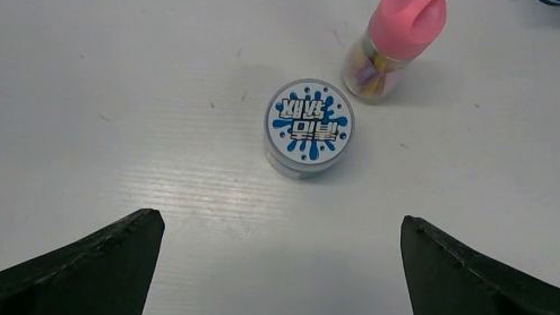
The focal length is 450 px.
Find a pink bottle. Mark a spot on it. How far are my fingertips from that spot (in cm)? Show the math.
Where the fingertips would meet: at (278, 222), depth ≈ 14.9 cm
Pink bottle: at (411, 15), depth ≈ 25.8 cm
Ahead = object depth - fingertip depth = 25.8 - 14.9 = 10.9 cm
Right of the fingertips ≈ 7.3 cm
Down from the fingertips ≈ -10.8 cm
Straight-line distance = sqrt(ahead^2 + right^2 + down^2) = sqrt(10.9^2 + 7.3^2 + (-10.8)^2) = 17.0 cm
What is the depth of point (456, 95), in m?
0.39
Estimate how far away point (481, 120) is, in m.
0.39
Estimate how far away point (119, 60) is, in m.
0.37
